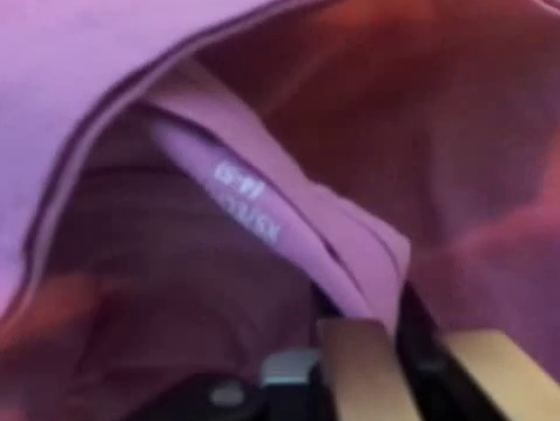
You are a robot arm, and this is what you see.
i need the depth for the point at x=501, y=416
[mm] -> 115mm
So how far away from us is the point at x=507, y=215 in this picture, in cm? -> 19.7cm
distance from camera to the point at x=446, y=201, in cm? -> 19.9cm
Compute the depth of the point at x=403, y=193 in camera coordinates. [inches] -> 7.9in
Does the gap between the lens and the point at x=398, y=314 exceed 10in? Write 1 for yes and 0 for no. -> 0
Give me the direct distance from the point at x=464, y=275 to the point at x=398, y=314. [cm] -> 5.3cm
